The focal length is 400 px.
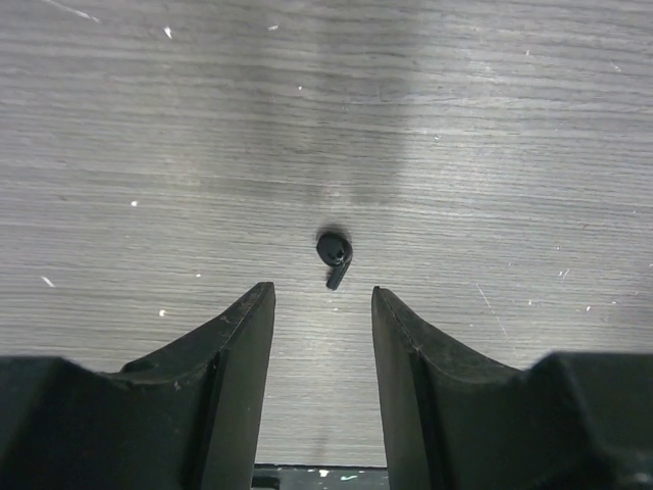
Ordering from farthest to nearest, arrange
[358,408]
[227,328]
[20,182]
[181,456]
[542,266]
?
1. [358,408]
2. [542,266]
3. [20,182]
4. [227,328]
5. [181,456]

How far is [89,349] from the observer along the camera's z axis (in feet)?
0.74

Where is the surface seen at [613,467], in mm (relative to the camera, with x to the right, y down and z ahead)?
(22, 17, 30)

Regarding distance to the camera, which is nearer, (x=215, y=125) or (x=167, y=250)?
(x=215, y=125)

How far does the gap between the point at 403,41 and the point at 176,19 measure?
0.08 metres

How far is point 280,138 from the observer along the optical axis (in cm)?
16.0

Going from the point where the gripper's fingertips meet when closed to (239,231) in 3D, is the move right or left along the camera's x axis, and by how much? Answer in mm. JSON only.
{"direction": "left", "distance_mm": 38}

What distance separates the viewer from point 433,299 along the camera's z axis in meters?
0.21

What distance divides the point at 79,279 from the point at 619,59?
0.25 meters

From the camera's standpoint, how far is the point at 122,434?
4.6 cm

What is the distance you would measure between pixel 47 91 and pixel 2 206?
6.1 centimetres

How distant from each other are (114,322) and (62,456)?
0.20m

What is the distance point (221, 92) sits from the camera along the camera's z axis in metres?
0.15

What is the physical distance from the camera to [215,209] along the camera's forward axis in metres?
0.18

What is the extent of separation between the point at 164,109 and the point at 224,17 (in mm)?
41

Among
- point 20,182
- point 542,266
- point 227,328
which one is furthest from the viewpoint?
point 542,266

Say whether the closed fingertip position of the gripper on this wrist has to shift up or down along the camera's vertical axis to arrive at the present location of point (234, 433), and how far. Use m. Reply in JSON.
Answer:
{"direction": "down", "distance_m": 0.023}

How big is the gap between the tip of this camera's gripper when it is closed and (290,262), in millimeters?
49

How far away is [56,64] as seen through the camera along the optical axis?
0.14 meters

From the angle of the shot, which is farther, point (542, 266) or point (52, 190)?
point (542, 266)

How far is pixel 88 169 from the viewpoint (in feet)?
0.54

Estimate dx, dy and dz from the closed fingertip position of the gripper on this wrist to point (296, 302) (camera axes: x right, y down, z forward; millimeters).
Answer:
(-14, 12, 60)

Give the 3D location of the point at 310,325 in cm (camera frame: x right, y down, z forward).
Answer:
(-0.9, 4.3, 21.9)

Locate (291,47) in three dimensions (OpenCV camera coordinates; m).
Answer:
(-0.013, -0.071, 0.142)

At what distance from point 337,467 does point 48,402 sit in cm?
31.3

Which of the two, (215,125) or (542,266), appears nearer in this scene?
(215,125)

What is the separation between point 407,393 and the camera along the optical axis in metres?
0.08
